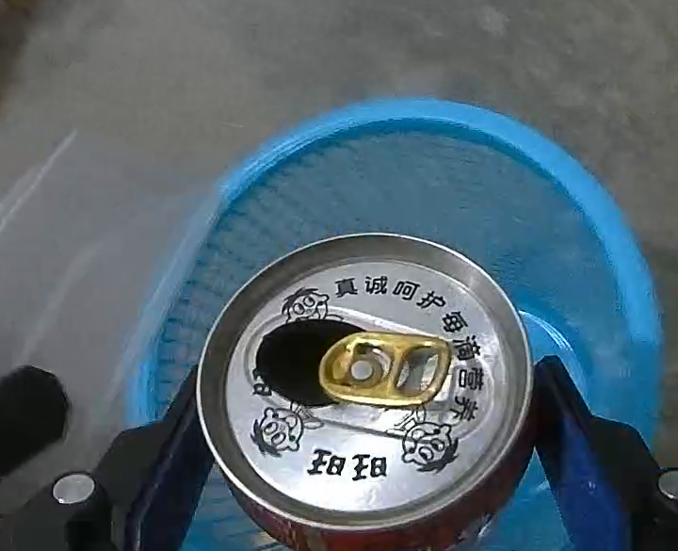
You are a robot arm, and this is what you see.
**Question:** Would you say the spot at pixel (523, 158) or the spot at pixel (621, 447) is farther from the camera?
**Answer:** spot at pixel (523, 158)

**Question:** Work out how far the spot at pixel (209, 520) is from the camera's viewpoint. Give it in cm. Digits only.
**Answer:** 26.8

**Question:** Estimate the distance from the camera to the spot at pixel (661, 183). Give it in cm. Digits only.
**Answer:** 39.4

